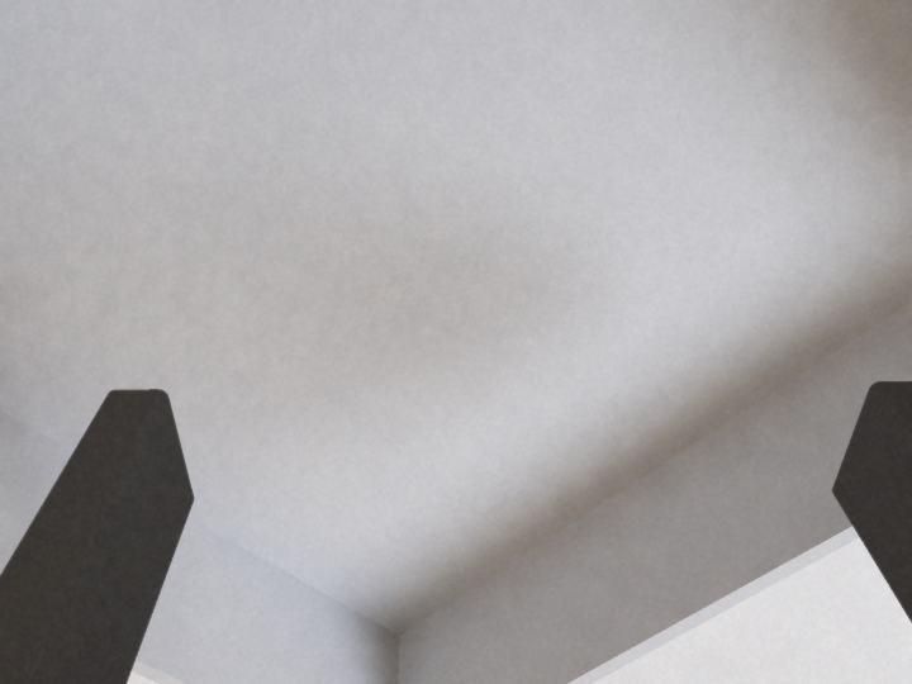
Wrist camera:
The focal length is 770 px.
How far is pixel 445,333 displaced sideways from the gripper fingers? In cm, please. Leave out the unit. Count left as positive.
0.9
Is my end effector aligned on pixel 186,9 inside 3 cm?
no
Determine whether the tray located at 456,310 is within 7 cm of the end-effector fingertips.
yes
